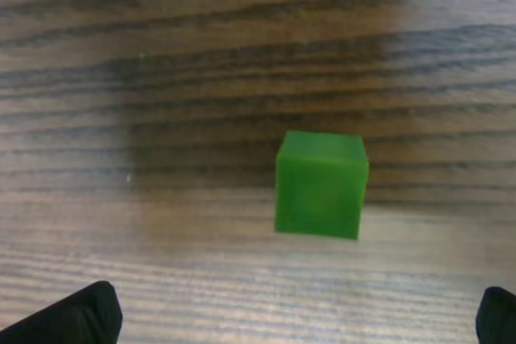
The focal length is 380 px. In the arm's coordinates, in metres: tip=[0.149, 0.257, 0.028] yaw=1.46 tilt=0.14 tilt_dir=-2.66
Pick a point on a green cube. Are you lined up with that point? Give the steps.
Green cube: pixel (322, 185)
Spot straight below the gripper: (308, 226)
Error right in the image: about 0.005 m
Error up in the image: about 0.028 m
Image right, in the arm's axes = (cos(yaw), sin(yaw)) = (cos(1.46), sin(1.46)) = (0.111, 0.994)
Image up, in the arm's axes = (-sin(yaw), cos(yaw)) = (-0.994, 0.111)
Move = error right * image right + error up * image up = 0.005 * (0.111, 0.994) + 0.028 * (-0.994, 0.111) = (-0.027, 0.008) m
Target = tip + move = (0.149, 0.257) + (-0.027, 0.008) = (0.122, 0.265) m
Length of the move = sqrt((-0.027)^2 + 0.008^2) = 0.028 m
Lined up (within 0.02 m)? 0.028 >= 0.02, so no
